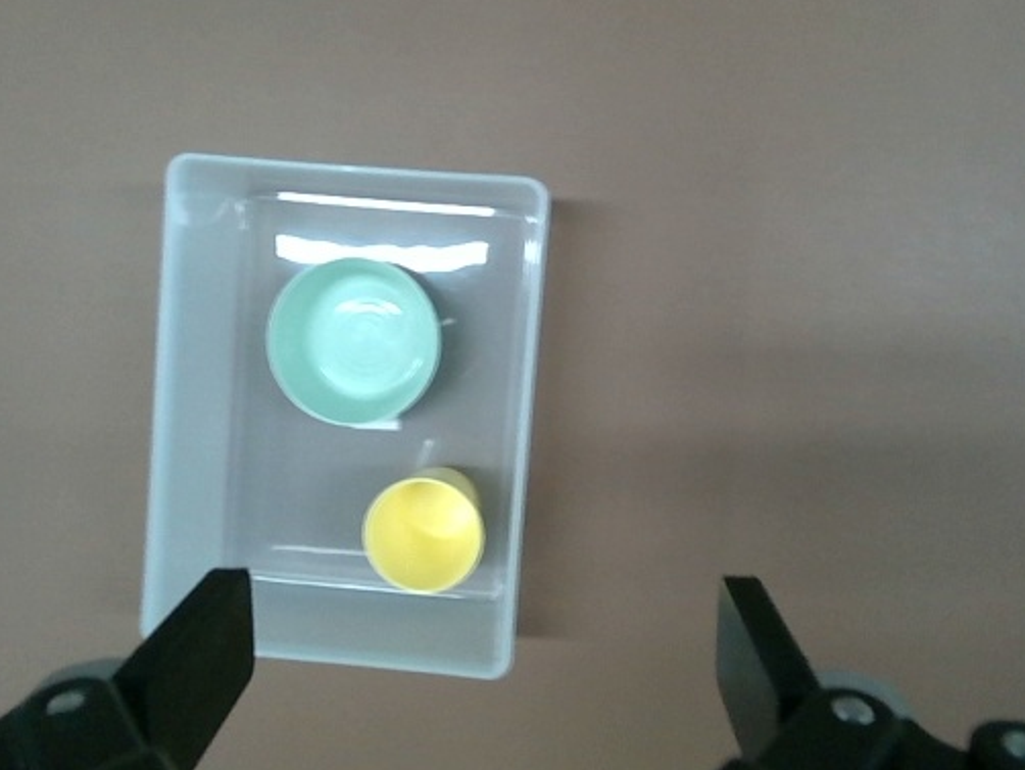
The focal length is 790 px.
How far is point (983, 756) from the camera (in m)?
0.10
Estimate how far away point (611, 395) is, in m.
0.60
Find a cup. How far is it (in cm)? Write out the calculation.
Pixel: (423, 532)
Edges: (363, 545), (481, 520)
Size in the image = sqrt((481 - 363)^2 + (545 - 520)^2) = 121 px
True size: about 8.1 cm
Depth = focal length * true size / size in the image = 790 * 8.1 / 121 = 52.9 cm
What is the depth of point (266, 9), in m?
0.60
